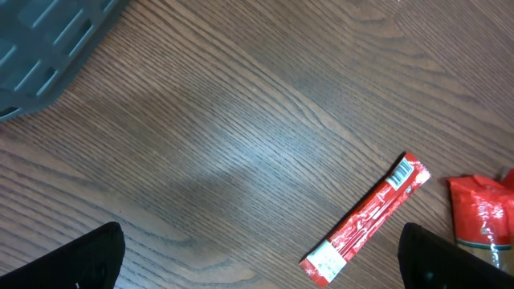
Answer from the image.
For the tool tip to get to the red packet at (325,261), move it 2.5 inches right, 5.0 inches down and 3.8 inches forward.
